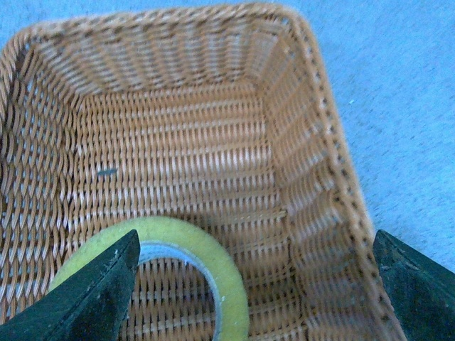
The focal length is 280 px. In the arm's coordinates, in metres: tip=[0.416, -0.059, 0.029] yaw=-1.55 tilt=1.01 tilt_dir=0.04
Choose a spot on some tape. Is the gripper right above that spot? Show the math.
Tape: pixel (165, 237)
Spot straight below the gripper: (243, 268)
Gap right in the image ≈ -0.045 m
Gap up in the image ≈ 0.015 m
Image right, in the arm's axes = (cos(yaw), sin(yaw)) = (cos(-1.55), sin(-1.55)) = (0.021, -1.000)
Image up, in the arm's axes = (-sin(yaw), cos(yaw)) = (1.000, 0.021)
Move = gap right * image right + gap up * image up = -0.045 * (0.021, -1.000) + 0.015 * (1.000, 0.021) = (0.014, 0.045) m
New position = tip + move = (0.416, -0.059) + (0.014, 0.045) = (0.430, -0.014) m
Length of the move = sqrt(0.014^2 + 0.045^2) = 0.047 m
Lined up (within 0.02 m)? 0.047 >= 0.02, so no
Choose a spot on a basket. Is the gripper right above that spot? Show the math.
Basket: pixel (195, 115)
Spot straight below the gripper: (243, 268)
Gap right in the image ≈ -0.040 m
Gap up in the image ≈ 0.137 m
Image right, in the arm's axes = (cos(yaw), sin(yaw)) = (cos(-1.55), sin(-1.55)) = (0.021, -1.000)
Image up, in the arm's axes = (-sin(yaw), cos(yaw)) = (1.000, 0.021)
Move = gap right * image right + gap up * image up = -0.040 * (0.021, -1.000) + 0.137 * (1.000, 0.021) = (0.136, 0.043) m
New position = tip + move = (0.416, -0.059) + (0.136, 0.043) = (0.552, -0.016) m
Length of the move = sqrt(0.136^2 + 0.043^2) = 0.143 m
Lined up (within 0.02 m)? 0.143 >= 0.02, so no
